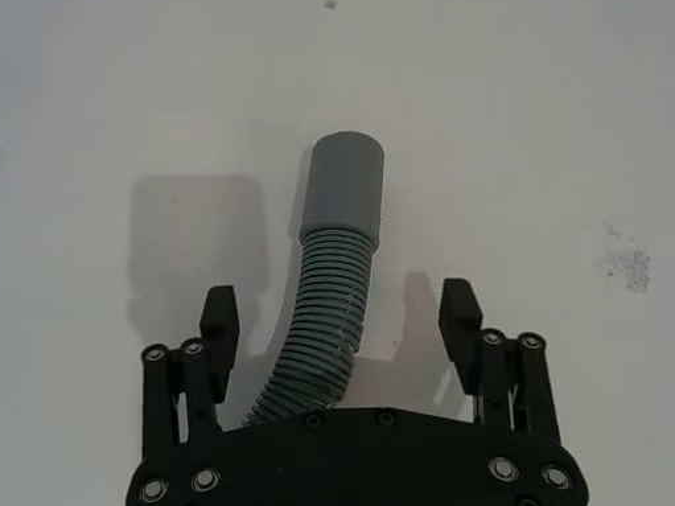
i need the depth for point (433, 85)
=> 216 mm
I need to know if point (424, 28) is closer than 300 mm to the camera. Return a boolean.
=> true
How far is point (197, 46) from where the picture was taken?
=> 219 mm
